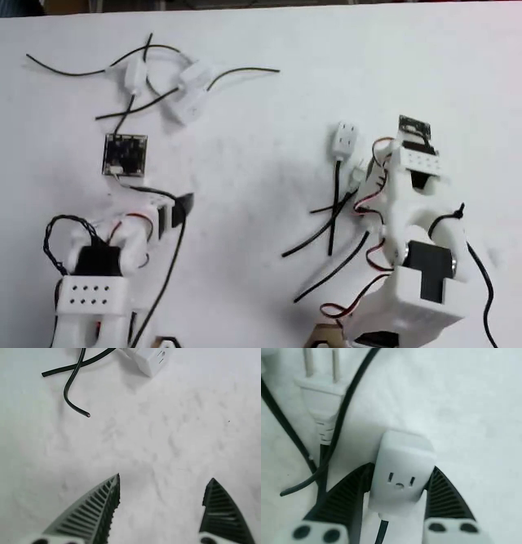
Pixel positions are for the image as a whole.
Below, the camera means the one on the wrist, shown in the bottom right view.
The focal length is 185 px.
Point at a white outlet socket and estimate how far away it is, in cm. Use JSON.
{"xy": [399, 470], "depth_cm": 11.2}
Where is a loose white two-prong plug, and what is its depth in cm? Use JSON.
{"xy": [322, 389], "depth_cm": 10.8}
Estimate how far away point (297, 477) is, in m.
0.150
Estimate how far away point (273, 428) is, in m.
0.132
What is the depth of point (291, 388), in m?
0.121
